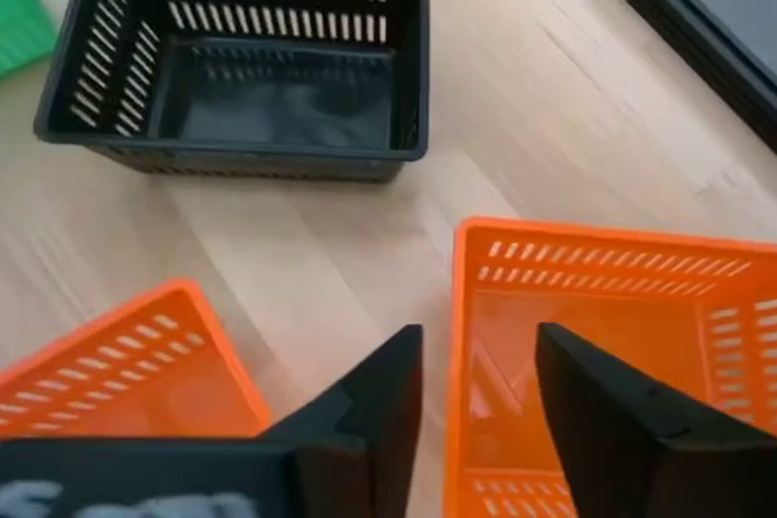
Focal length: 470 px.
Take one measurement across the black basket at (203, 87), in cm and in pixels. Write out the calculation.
Real size ≈ 14.8 cm
Edge pixels: (45, 90), (428, 90)
Size in pixels = 428 − 45 = 383 px
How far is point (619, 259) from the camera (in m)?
0.194
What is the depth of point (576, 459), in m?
0.085
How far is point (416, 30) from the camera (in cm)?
21.2
